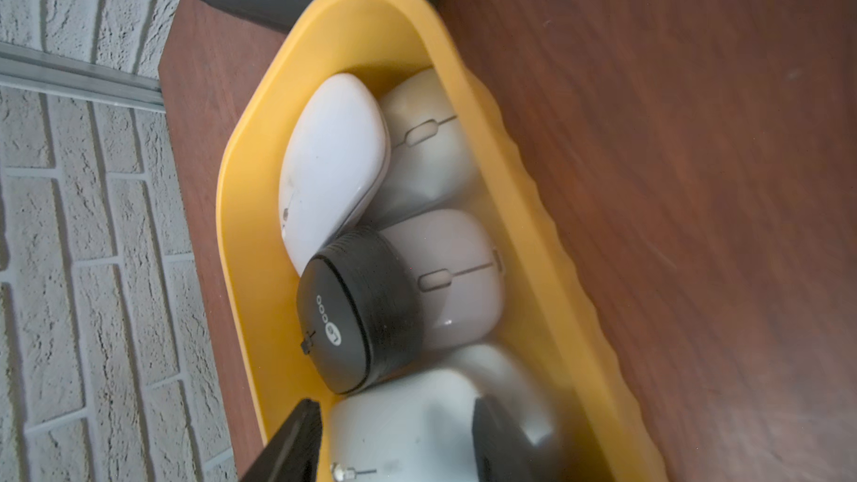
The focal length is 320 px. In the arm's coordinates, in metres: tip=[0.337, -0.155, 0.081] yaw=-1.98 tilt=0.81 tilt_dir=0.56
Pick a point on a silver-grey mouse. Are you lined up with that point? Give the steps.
Silver-grey mouse: at (404, 435)
Going straight down, the gripper lands at: (469, 357)
Gap right in the image ~ -0.011 m
Gap up in the image ~ -0.021 m
Image right, in the arm's axes = (cos(yaw), sin(yaw)) = (cos(-1.98), sin(-1.98)) = (-0.398, -0.917)
Image up, in the arm's axes = (-sin(yaw), cos(yaw)) = (0.917, -0.398)
Move = gap right * image right + gap up * image up = -0.011 * (-0.398, -0.917) + (-0.021) * (0.917, -0.398) = (-0.015, 0.018) m
Goal = tip + move = (0.337, -0.155) + (-0.015, 0.018) = (0.322, -0.137) m
Distance to move = sqrt((-0.015)**2 + 0.018**2) = 0.023 m
Lined up (within 0.02 m)? 0.023 >= 0.02, so no
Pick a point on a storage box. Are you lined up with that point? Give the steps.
Storage box: at (248, 143)
Going straight down, the gripper lands at: (469, 357)
Gap right in the image ~ -0.106 m
Gap up in the image ~ 0.088 m
Image right, in the arm's axes = (cos(yaw), sin(yaw)) = (cos(-1.98), sin(-1.98)) = (-0.398, -0.917)
Image up, in the arm's axes = (-sin(yaw), cos(yaw)) = (0.917, -0.398)
Move = gap right * image right + gap up * image up = -0.106 * (-0.398, -0.917) + 0.088 * (0.917, -0.398) = (0.123, 0.062) m
Goal = tip + move = (0.337, -0.155) + (0.123, 0.062) = (0.460, -0.093) m
Distance to move = sqrt(0.123**2 + 0.062**2) = 0.138 m
Lined up (within 0.02 m)? 0.138 >= 0.02, so no
